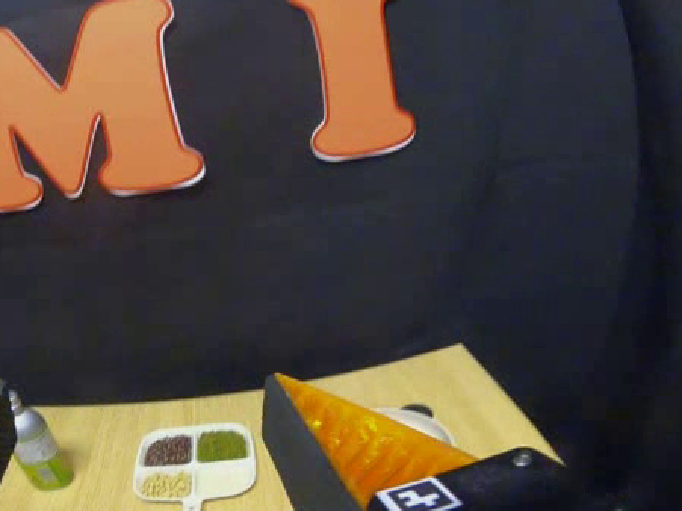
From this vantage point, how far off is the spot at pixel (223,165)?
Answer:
64.5 centimetres
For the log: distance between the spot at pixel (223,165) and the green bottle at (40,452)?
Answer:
49.9 centimetres
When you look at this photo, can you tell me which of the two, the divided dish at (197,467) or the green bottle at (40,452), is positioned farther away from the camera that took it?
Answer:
The divided dish
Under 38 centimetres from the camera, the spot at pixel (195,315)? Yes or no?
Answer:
No
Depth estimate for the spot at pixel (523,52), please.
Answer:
66.4 centimetres
